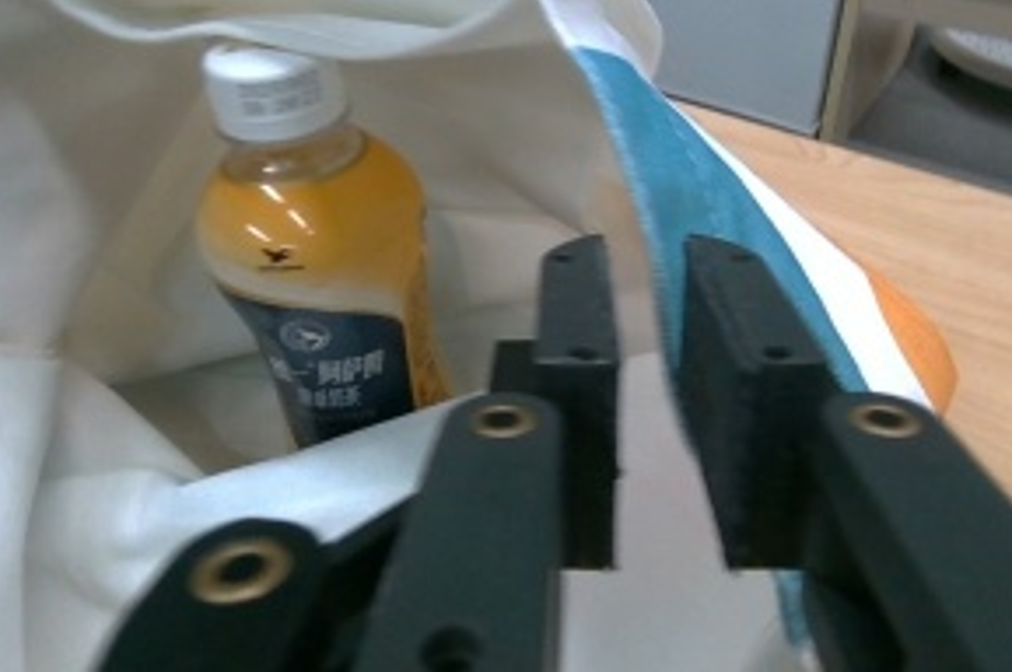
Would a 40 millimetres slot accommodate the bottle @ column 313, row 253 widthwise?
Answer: No.
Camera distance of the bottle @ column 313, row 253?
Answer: 7.3 inches.
